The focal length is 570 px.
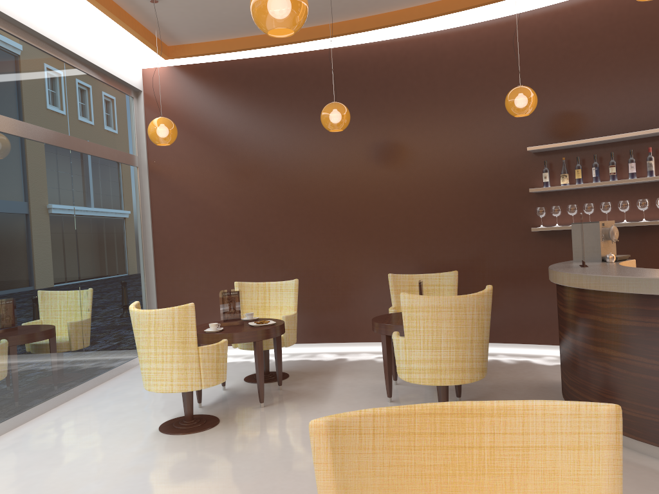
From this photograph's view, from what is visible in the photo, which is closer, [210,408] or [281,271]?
[210,408]

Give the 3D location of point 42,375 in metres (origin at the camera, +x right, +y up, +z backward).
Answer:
(-2.62, -1.17, -5.20)

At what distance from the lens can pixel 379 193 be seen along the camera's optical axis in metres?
7.04

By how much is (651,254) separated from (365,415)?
5269 mm

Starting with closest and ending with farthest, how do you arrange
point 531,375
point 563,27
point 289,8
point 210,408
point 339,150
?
point 289,8 < point 210,408 < point 531,375 < point 563,27 < point 339,150

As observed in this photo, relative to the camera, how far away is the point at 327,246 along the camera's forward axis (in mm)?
7211

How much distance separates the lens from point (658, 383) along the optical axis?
11.0ft

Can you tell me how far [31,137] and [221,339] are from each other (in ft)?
8.43

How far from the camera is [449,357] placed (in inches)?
157

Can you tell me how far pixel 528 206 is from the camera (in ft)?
20.9

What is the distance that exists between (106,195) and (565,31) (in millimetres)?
5377

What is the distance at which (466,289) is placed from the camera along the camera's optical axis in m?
6.73

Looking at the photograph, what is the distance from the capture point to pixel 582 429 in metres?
1.36

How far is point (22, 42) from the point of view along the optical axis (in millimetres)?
5188

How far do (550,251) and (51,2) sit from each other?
5.72 meters

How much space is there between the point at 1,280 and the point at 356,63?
4608 mm

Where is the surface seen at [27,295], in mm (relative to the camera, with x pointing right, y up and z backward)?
(-2675, -431, -5063)

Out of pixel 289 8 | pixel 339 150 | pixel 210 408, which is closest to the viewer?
pixel 289 8

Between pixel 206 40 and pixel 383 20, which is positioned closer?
pixel 383 20

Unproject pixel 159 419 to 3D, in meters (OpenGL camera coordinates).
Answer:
(-1.42, -1.45, -4.79)

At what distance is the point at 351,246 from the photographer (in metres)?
7.14

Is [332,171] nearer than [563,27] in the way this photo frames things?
No

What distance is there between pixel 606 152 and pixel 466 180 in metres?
1.49
